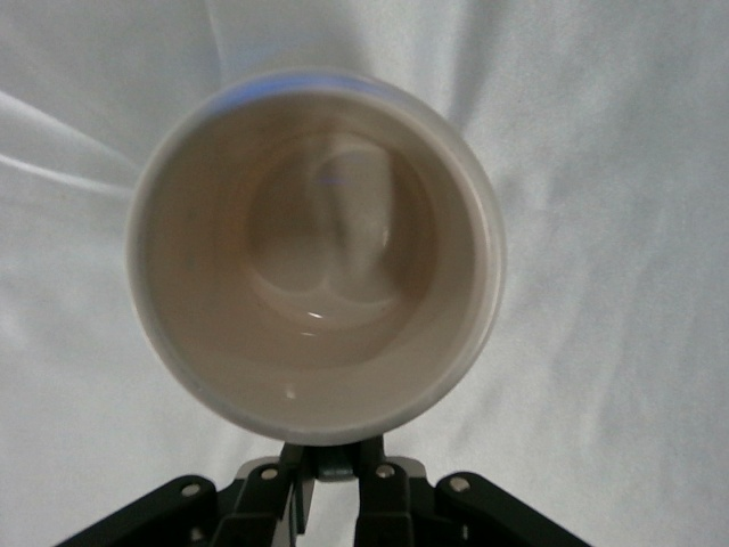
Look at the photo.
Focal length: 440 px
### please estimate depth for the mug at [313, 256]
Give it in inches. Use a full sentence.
From the lens, the mug at [313, 256] is about 7.3 in away.

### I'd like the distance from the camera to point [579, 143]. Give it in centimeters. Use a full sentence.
Point [579, 143] sits 20.5 cm from the camera.

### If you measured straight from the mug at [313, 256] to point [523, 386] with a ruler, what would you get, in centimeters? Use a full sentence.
The distance separating the mug at [313, 256] and point [523, 386] is roughly 12.9 cm.

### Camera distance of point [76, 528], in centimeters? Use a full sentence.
Point [76, 528] lies at roughly 22.1 cm from the camera.

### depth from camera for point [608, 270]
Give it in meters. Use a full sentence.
The camera sees point [608, 270] at a depth of 0.221 m.

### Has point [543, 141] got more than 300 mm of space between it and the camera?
no

